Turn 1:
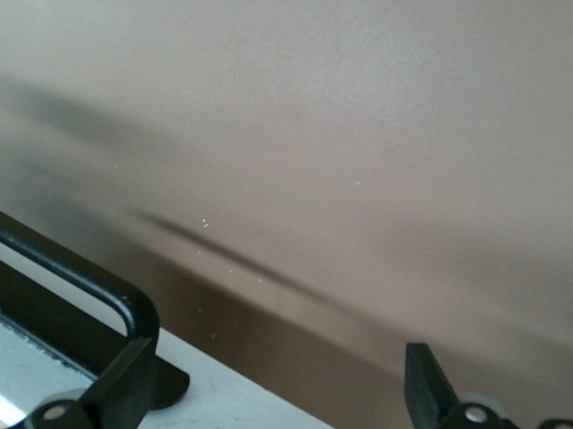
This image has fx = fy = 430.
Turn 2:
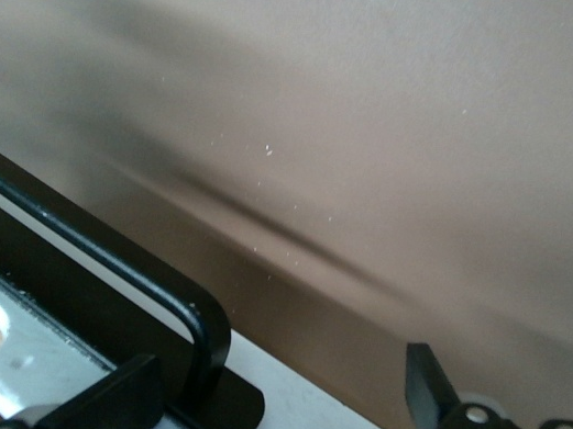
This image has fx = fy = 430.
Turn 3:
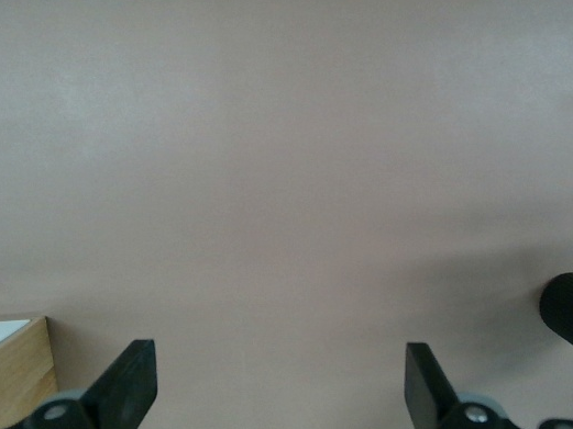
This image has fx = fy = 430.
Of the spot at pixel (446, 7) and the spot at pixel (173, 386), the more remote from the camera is the spot at pixel (173, 386).
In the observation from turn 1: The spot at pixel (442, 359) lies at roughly 26.9 cm from the camera.
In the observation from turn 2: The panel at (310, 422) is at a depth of 17.3 cm.
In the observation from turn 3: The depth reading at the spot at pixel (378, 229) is 58.6 cm.
